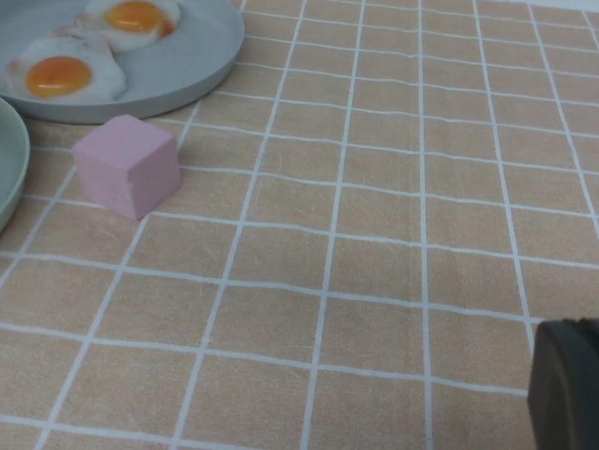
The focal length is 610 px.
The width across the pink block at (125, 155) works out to 54 mm.
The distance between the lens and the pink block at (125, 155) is 294 mm.
